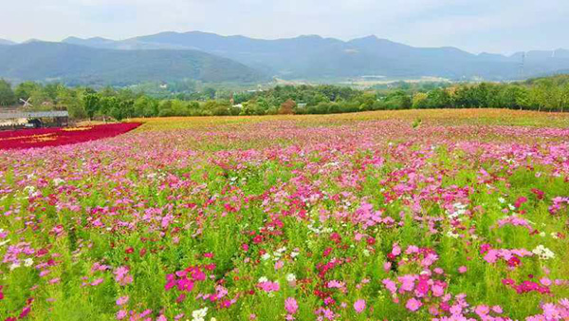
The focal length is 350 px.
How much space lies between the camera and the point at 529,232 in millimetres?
4555

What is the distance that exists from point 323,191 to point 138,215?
3383 mm

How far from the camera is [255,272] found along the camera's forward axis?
14.7 feet

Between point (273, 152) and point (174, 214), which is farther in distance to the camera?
point (273, 152)

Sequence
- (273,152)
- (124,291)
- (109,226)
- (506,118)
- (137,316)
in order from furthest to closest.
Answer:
(506,118), (273,152), (109,226), (124,291), (137,316)

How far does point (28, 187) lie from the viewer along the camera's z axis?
825cm

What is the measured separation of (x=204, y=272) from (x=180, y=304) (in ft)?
1.78

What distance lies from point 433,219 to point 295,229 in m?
2.06

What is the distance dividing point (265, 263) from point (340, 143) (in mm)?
9056

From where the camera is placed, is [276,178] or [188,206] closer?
[188,206]

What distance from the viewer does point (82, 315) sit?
3.66m

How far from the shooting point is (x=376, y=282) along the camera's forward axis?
14.2 feet

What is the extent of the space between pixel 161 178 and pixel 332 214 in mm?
5103

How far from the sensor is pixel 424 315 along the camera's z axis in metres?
3.37

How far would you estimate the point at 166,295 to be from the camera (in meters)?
4.20

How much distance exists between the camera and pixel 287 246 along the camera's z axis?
16.8ft

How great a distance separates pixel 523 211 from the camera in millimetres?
5285

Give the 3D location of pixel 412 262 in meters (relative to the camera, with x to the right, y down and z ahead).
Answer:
(1.52, 1.21, 4.12)

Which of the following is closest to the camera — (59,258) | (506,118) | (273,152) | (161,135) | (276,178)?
(59,258)

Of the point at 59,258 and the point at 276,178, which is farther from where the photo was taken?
the point at 276,178

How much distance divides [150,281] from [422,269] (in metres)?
3.44

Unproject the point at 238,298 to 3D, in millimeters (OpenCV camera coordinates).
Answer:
(-549, 1648, 4156)

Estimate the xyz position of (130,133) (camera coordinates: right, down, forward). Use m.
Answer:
(-15.00, -2.63, 33.88)
